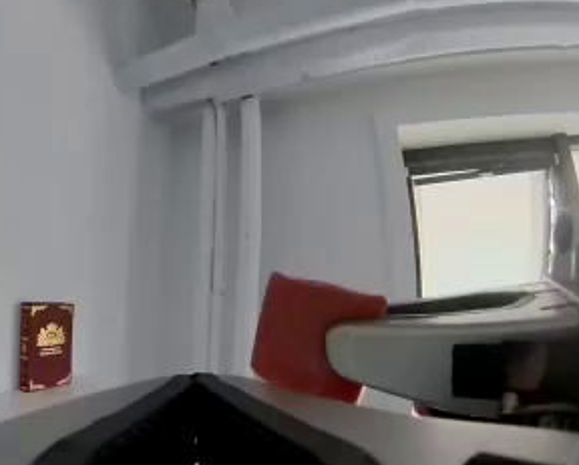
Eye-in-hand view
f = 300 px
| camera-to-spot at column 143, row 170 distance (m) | 1.268 |
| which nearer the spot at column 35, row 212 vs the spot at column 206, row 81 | spot at column 35, row 212 |
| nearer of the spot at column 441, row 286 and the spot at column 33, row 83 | spot at column 33, row 83 |
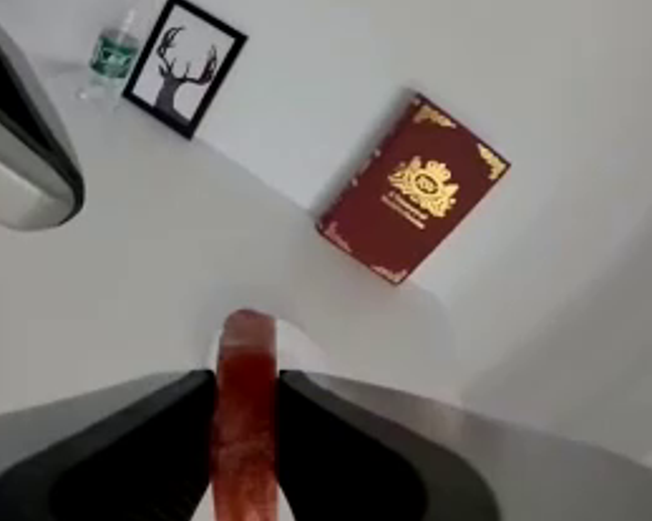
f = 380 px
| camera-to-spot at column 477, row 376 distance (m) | 0.797 |
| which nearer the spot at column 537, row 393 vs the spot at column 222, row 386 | spot at column 222, row 386 |
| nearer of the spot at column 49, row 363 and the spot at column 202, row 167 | spot at column 49, row 363 |
